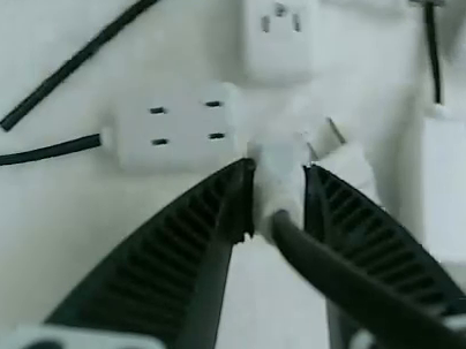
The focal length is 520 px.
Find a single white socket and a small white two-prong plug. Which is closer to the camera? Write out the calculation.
Single white socket: pixel (278, 16), depth ~ 19.9 cm
Small white two-prong plug: pixel (278, 153), depth ~ 13.4 cm
Comparison: 13.4 < 19.9
Answer: small white two-prong plug
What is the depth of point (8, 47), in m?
0.23
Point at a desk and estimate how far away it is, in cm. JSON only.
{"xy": [40, 242], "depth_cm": 20.7}
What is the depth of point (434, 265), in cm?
9.5
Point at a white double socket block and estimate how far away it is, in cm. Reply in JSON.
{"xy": [172, 133], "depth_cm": 21.4}
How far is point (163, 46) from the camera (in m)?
0.22
